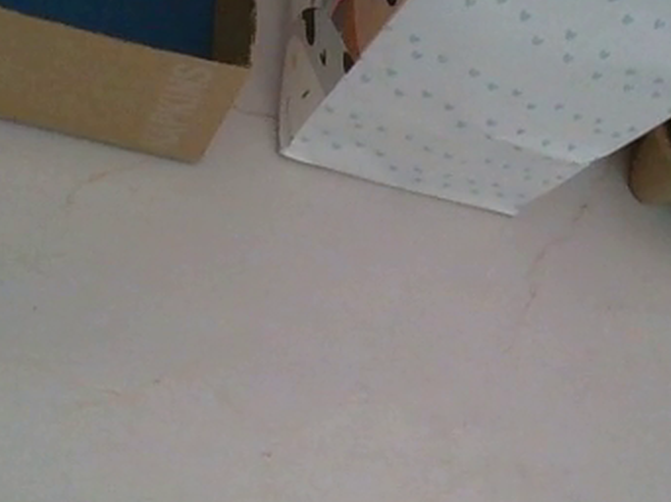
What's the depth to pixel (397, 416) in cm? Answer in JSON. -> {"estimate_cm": 27.9}
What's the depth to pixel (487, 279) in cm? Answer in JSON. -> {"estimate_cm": 32.3}
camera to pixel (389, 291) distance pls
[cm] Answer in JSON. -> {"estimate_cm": 29.8}
